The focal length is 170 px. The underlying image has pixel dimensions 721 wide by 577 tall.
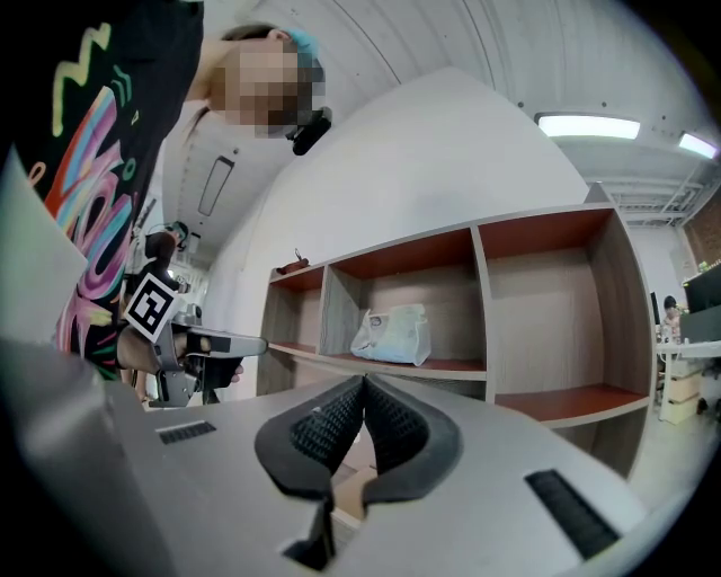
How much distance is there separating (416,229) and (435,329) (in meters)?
0.254

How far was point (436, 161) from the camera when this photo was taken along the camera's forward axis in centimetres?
43.4

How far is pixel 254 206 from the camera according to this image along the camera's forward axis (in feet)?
5.371

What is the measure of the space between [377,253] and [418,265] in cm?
10.6

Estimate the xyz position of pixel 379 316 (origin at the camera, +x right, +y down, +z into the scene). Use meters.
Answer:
(0.030, 0.052, 0.314)

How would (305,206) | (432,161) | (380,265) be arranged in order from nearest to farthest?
(380,265) → (432,161) → (305,206)

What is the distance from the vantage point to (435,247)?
0.291 m

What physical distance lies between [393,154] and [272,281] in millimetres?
647

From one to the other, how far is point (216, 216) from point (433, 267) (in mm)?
3011

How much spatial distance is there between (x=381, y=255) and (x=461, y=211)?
0.778 feet

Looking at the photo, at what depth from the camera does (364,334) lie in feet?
1.070

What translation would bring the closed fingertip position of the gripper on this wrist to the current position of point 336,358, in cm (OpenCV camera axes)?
(-4.3, 8.0, 19.9)

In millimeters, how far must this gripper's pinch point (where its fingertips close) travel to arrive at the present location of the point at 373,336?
203

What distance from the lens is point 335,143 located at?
0.892m

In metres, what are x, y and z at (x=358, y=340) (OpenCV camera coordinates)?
(-0.008, 0.103, 0.327)

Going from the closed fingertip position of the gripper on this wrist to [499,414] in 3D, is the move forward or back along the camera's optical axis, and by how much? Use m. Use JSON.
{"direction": "back", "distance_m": 0.060}

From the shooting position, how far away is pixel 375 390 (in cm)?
9.2

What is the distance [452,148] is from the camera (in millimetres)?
411

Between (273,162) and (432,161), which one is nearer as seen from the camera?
(432,161)

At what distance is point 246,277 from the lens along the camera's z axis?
1.075 meters

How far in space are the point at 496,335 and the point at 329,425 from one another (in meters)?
0.341

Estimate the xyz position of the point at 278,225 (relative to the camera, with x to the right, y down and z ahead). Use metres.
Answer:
(-0.517, -0.386, 0.953)

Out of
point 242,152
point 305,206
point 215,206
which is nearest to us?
point 305,206

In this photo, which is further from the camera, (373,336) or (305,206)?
(305,206)

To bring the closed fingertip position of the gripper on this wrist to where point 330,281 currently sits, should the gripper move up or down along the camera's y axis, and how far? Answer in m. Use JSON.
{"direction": "up", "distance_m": 0.070}

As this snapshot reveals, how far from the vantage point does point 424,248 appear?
0.983 ft

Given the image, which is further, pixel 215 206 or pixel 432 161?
pixel 215 206
